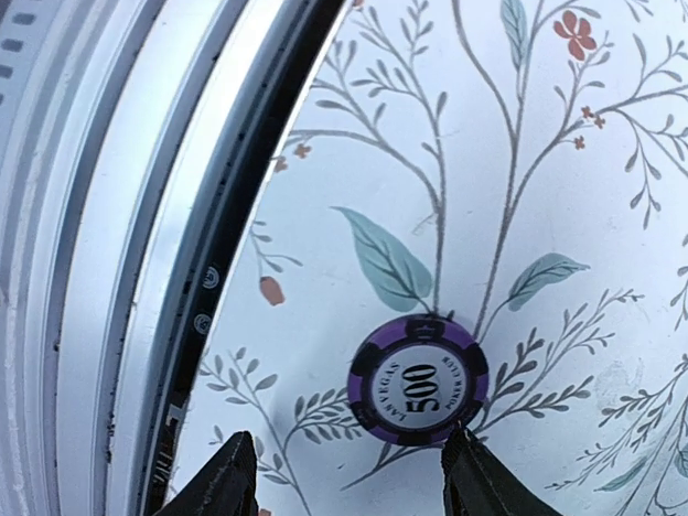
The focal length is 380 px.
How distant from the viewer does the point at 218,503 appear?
6.4cm

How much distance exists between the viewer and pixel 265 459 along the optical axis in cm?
11.0

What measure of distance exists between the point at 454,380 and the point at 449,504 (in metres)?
0.045

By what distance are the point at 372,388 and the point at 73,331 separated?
0.339 feet

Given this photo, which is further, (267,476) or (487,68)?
(267,476)

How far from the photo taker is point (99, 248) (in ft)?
0.335

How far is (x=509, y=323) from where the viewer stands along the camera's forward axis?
100mm

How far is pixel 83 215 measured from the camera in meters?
0.101

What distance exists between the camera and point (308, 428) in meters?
0.107

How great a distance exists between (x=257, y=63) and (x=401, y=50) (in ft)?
0.131

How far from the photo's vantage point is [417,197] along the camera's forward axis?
96mm

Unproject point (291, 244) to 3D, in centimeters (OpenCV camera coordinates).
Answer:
(-1.4, -0.4, 10.0)

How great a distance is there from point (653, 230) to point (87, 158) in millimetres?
184

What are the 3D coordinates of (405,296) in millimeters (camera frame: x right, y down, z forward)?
(16, 10, 100)

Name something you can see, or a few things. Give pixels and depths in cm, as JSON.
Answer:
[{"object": "purple chip", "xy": [418, 379], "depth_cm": 9.6}]

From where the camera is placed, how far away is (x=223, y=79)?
3.69 inches

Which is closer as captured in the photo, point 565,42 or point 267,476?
point 565,42
